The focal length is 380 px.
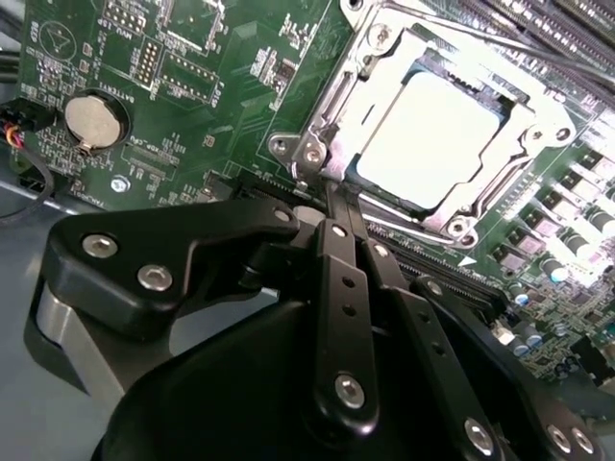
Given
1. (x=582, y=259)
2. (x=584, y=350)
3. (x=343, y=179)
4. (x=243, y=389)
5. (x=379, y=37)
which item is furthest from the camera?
(x=584, y=350)

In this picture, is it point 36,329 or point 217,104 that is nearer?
point 36,329

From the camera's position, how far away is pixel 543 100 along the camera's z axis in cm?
13.7

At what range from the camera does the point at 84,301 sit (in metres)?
0.07

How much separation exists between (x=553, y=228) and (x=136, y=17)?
0.590 ft

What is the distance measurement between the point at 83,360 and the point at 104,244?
0.02m

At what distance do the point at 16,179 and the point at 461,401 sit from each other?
6.95 inches

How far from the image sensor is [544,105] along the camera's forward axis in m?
0.14

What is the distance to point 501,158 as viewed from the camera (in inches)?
5.74

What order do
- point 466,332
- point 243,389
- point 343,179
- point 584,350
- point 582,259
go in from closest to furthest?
point 243,389 < point 466,332 < point 343,179 < point 582,259 < point 584,350

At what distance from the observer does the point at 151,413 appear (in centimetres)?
5.4

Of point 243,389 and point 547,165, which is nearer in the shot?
point 243,389

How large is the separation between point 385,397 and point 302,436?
0.073ft

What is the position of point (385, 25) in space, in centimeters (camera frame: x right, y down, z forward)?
(2.6, -6.6, 12.2)

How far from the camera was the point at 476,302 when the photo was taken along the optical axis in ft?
0.61

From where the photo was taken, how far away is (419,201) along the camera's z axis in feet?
0.50

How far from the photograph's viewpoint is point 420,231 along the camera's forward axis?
0.17m

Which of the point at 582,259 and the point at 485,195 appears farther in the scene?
the point at 582,259

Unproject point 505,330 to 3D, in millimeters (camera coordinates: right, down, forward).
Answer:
(95, 49, 180)

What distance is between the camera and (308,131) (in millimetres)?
141

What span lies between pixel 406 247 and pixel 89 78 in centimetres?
14.5

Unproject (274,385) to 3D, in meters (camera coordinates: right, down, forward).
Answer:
(-0.006, 0.028, 0.067)
